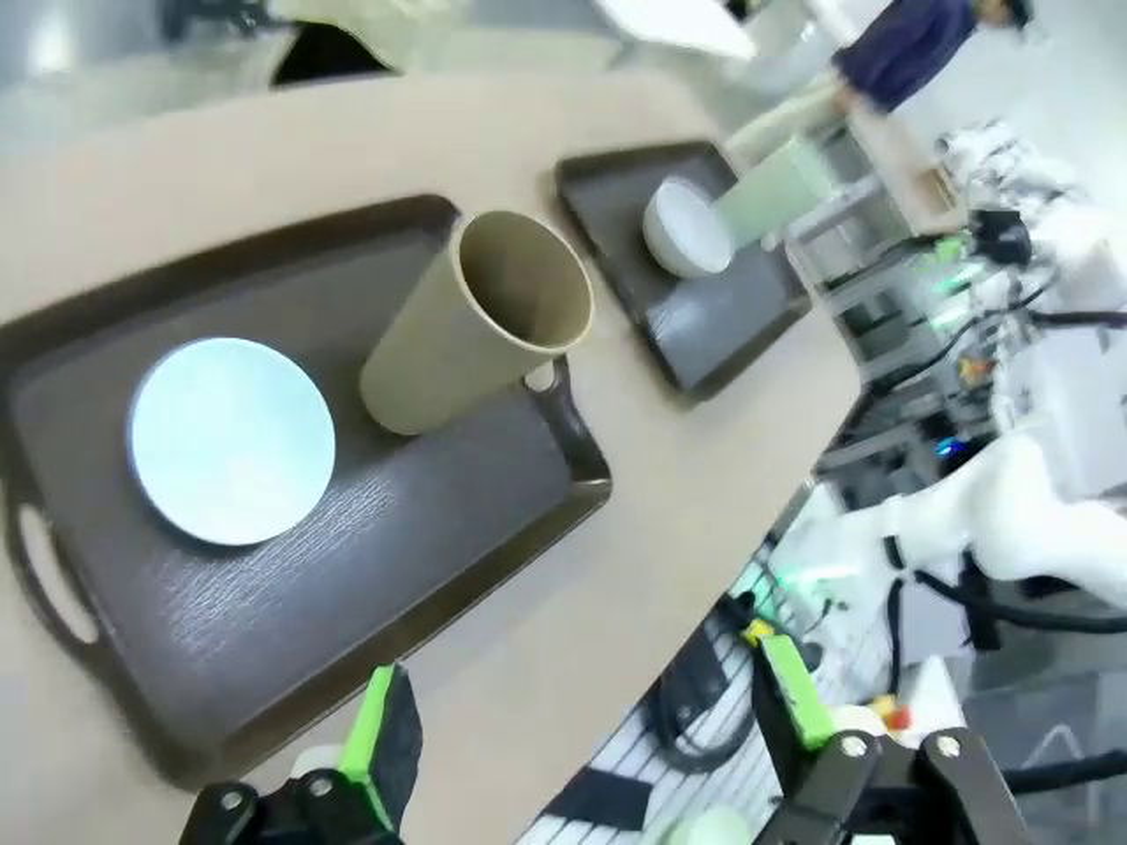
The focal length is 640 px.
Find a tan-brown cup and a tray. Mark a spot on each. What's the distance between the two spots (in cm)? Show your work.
Tan-brown cup: at (511, 286), depth ~ 37.9 cm
Tray: at (224, 646), depth ~ 31.4 cm
Offset across the image ~ 26.5 cm
Depth offset = 37.9 - 31.4 = 6.5 cm
Total distance = sqrt(offset across the image**2 + depth offset**2) = sqrt(26.5**2 + 6.5**2) = 27.3 cm
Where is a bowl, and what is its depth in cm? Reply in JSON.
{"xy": [682, 227], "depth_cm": 68.2}
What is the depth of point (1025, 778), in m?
0.56
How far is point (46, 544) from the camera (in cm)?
26.2
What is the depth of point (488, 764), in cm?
39.2
